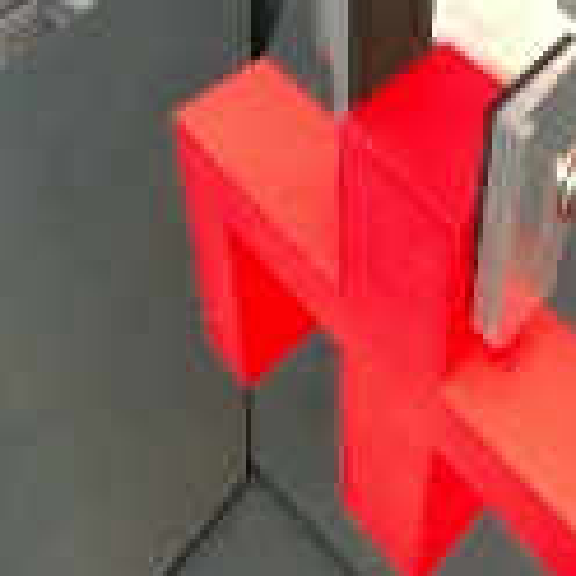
Looking through the camera, point (383, 420) is about 17.5cm away.
Of the two, point (132, 16) and point (471, 564), the one nearest the camera is point (471, 564).
Looking through the camera, point (62, 425) is about 38.1cm away.
Seen from the camera, point (155, 206) lies at a depth of 41.5cm.
Point (146, 332) sits 40.7cm from the camera.
Point (318, 378) is at a depth of 38.6cm.
